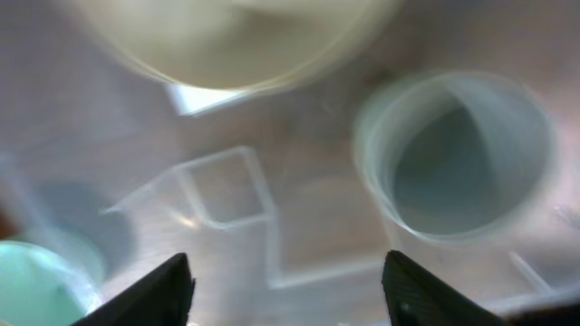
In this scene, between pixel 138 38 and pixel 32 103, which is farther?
pixel 32 103

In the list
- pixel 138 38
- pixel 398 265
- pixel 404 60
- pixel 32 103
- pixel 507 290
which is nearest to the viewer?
pixel 398 265

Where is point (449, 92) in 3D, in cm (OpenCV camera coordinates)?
(13.3, -6.0, 24.6)

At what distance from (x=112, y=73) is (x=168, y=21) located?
0.087 m

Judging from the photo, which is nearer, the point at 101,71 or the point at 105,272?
the point at 101,71

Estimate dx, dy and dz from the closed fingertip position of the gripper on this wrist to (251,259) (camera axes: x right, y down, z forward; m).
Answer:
(-0.042, 0.069, 0.220)

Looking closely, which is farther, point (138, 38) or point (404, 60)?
point (404, 60)

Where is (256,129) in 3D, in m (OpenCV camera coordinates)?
(-0.030, -0.030, 0.262)

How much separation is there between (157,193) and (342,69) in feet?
0.689

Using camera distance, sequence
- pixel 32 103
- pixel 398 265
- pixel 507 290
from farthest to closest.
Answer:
pixel 507 290 → pixel 32 103 → pixel 398 265

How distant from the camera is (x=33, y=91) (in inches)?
10.10

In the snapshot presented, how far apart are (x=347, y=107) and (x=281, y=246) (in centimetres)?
15.7

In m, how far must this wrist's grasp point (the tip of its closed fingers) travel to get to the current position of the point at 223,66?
0.143

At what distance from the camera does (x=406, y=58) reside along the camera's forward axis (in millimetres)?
237

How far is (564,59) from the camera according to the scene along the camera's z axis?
0.234 meters

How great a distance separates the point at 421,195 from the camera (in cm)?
28.0

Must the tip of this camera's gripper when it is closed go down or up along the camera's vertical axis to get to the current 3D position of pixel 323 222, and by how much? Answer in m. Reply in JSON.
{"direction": "down", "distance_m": 0.025}

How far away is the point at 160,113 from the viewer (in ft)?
0.854

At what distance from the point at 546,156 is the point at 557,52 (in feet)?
0.295

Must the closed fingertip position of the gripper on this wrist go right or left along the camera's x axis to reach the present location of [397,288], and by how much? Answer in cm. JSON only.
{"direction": "right", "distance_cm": 3.1}

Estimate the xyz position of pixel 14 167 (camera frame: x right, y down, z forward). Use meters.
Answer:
(-0.269, 0.003, 0.284)

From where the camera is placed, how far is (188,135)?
26.7 cm

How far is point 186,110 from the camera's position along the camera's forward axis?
0.258 meters

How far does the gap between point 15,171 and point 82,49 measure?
0.147 metres

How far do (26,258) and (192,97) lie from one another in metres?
0.271

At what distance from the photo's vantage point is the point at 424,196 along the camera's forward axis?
281 mm

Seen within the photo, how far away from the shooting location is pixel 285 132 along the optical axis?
0.263m
